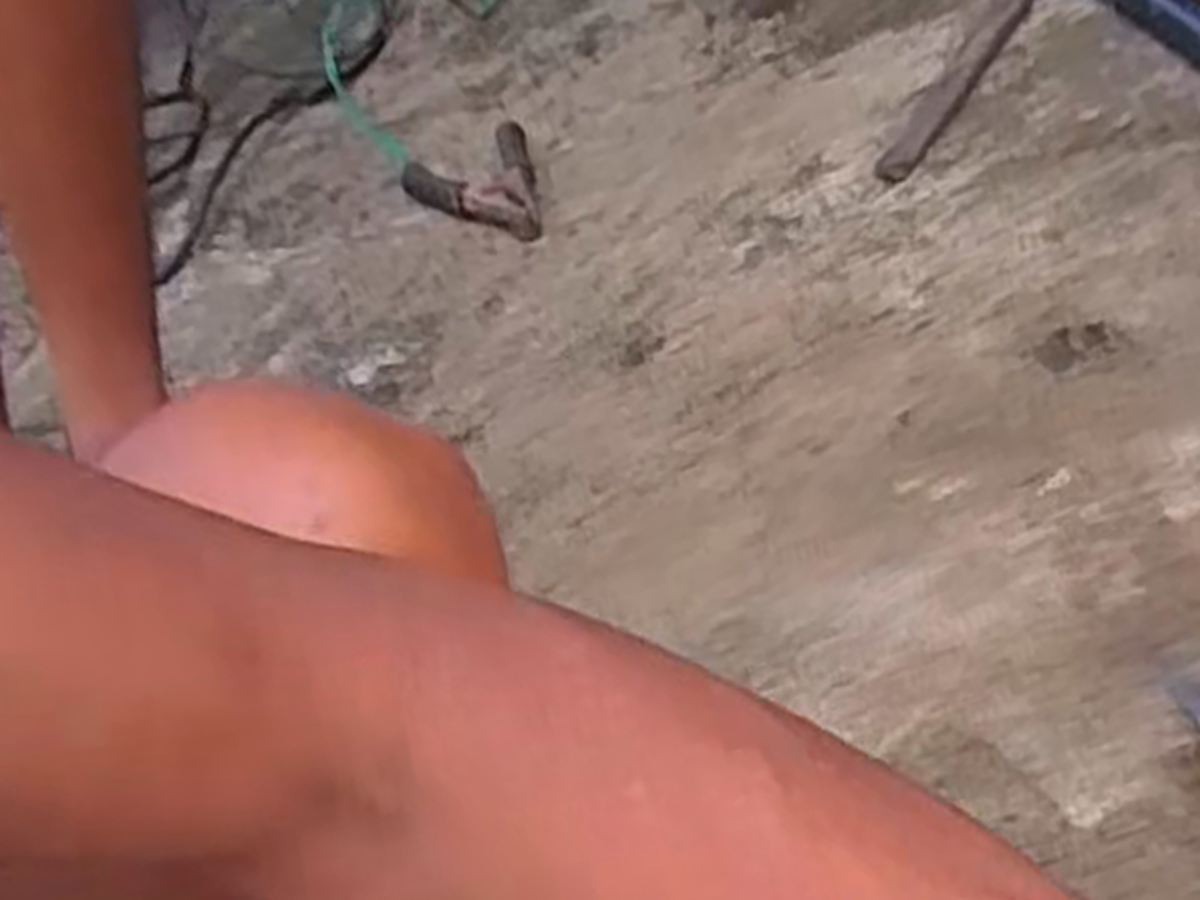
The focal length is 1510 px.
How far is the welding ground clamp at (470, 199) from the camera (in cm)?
113.0
